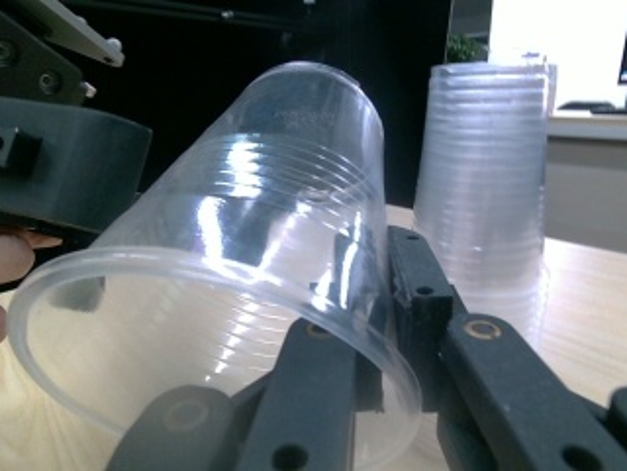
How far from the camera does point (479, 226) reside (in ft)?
0.578

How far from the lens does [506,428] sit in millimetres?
49

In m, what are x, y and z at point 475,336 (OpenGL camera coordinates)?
(0.026, -0.016, -0.068)

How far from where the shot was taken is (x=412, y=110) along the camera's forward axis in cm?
147.9

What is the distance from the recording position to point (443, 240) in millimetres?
188

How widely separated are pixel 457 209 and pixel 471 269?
0.027 meters

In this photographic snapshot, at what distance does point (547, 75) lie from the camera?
17.1cm

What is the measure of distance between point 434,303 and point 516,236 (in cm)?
11.8

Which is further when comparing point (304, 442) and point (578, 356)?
point (578, 356)

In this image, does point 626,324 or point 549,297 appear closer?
point 626,324

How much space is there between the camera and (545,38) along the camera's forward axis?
2026 millimetres

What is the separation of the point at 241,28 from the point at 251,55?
0.265ft

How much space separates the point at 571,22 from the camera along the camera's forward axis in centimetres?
192.6

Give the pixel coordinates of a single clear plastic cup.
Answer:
(218, 285)

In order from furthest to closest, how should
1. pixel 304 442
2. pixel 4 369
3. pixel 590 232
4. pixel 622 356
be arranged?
pixel 590 232
pixel 4 369
pixel 622 356
pixel 304 442

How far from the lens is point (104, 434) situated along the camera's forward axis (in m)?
0.240

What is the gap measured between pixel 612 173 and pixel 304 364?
1564 mm

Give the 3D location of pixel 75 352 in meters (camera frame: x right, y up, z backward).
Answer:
(-0.050, -0.025, -0.092)
